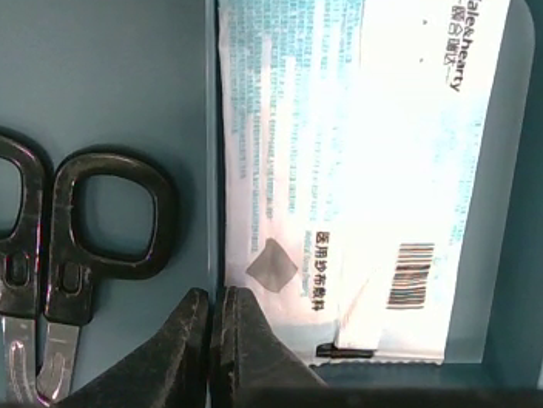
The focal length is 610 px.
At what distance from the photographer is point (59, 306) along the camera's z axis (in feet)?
0.479

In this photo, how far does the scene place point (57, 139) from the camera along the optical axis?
137mm

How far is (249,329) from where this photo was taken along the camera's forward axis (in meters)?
0.108

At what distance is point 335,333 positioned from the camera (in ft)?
0.473

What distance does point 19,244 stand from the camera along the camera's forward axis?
14.0 cm

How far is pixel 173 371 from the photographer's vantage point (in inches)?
3.42

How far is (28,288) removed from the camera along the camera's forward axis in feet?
0.471

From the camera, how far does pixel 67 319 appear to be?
147 mm
